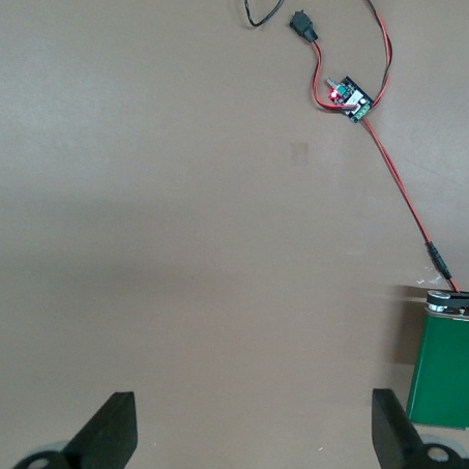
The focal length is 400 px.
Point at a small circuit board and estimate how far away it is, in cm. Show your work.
Position in the image: (346, 93)
Edge pixels: (328, 79), (365, 113)
Span in pixels = sqrt((365 - 328)^2 + (113 - 79)^2) = 50 px
True span ≈ 6.5 cm
Distance = focal length * true span / span in pixels = 400 * 6.5 / 50 = 52.0 cm
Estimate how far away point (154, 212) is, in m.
0.536
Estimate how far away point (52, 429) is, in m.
0.589
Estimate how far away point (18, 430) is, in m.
0.587
